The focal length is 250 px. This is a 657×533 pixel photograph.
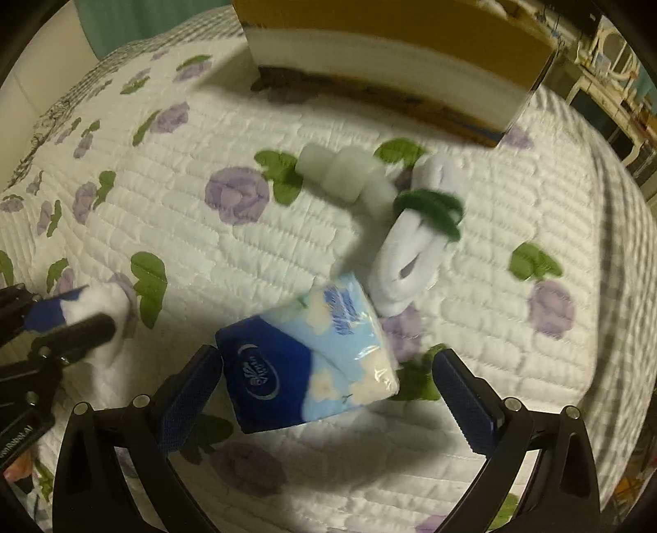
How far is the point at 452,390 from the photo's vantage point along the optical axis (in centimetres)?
8.3

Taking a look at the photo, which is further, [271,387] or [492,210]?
[492,210]

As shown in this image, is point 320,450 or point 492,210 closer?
point 320,450

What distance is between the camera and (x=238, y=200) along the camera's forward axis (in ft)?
0.477

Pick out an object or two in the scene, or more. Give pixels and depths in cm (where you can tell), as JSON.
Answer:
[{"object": "green band", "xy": [429, 204]}, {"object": "white cotton roll", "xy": [349, 175], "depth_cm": 12.9}, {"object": "blue tissue pack", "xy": [313, 361], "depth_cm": 9.2}]

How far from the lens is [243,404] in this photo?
0.307 ft

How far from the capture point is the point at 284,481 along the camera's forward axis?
0.309 feet

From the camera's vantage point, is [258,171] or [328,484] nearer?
[328,484]

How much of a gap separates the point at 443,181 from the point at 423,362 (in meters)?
0.094

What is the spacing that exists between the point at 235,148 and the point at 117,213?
10.6 cm

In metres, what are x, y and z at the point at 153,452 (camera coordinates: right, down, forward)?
(-0.046, 0.047, 0.042)

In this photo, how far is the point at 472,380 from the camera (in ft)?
0.251

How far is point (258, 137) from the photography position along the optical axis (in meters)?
0.161

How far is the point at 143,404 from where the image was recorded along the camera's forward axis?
0.058m

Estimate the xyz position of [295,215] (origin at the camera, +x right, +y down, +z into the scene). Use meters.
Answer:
(-0.019, -0.035, 0.143)

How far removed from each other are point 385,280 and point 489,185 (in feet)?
0.373

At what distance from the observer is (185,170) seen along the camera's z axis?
152mm

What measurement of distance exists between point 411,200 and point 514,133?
0.154 metres
